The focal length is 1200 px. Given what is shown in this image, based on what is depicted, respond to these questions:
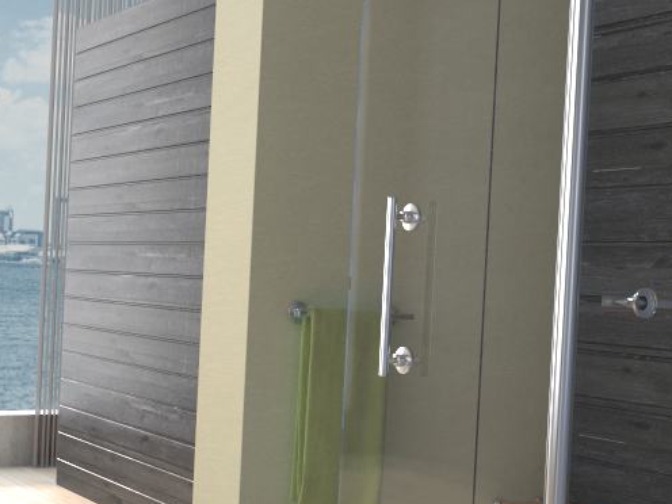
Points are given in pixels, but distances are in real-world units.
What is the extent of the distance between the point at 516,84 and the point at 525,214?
0.20 m

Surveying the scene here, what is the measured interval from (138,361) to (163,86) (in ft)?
3.67

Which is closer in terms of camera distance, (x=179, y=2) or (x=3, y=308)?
(x=179, y=2)

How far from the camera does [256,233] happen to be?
2.42 metres

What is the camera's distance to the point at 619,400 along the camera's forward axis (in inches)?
70.5

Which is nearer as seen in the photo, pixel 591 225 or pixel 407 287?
pixel 591 225

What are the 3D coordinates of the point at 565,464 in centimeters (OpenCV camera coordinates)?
(33, 30, 173)

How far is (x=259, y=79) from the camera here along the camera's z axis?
2.42m

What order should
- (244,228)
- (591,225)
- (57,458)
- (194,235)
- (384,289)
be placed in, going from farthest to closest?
(57,458), (194,235), (244,228), (384,289), (591,225)

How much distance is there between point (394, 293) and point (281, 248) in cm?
46

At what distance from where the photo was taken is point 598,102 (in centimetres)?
176

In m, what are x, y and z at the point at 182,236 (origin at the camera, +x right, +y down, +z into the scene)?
(-0.59, -0.06, 4.59)

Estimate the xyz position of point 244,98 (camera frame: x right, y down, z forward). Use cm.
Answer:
(-19, -31, 247)

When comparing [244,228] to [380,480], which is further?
[244,228]

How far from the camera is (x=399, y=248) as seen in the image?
2056 millimetres

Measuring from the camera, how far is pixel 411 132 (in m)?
2.05

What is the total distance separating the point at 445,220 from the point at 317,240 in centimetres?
59

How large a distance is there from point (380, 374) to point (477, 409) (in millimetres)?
198

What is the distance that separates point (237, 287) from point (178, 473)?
226 centimetres

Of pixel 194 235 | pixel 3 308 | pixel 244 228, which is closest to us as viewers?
pixel 244 228

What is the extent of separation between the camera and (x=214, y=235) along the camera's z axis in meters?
2.54

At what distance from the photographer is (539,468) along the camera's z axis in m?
1.75

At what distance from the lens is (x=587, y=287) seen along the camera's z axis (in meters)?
1.75
